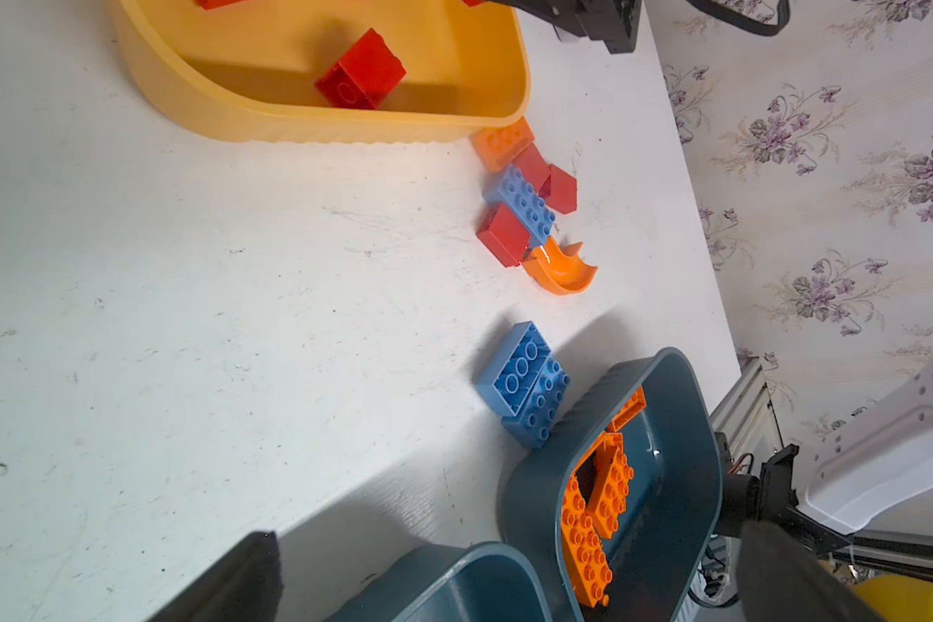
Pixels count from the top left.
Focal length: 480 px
### Tell me the sideways offset of the yellow tub at pixel (225, 67) relative to the end effector. Measure in inches. No need to be exact.
left 6 inches

### Work out how far the gripper fingertips are from the blue brick at pixel (511, 190). Measure in inches. No need to be exact.
approximately 12 inches

### find the forward offset of the yellow tub at pixel (225, 67) from the fingertips along the gripper's pointing direction
Measure in inches. No need to be exact.
approximately 9 inches

